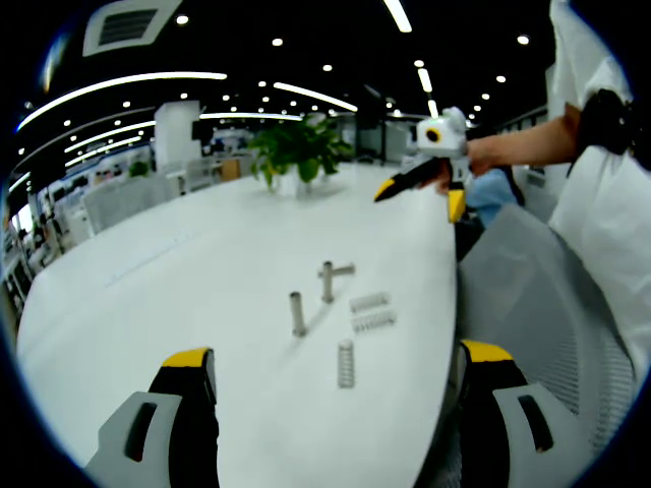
The distance from the camera to the pins at pixel (296, 313) comes out to 215 mm.
Judging by eye, the point at (404, 285) is 318 mm from the camera.
Measured in 3D, the distance from the pins at pixel (296, 313) to the point at (404, 285) is 181 mm.
Between the point at (507, 174) and the point at (407, 362), the one more in the foreground is the point at (407, 362).
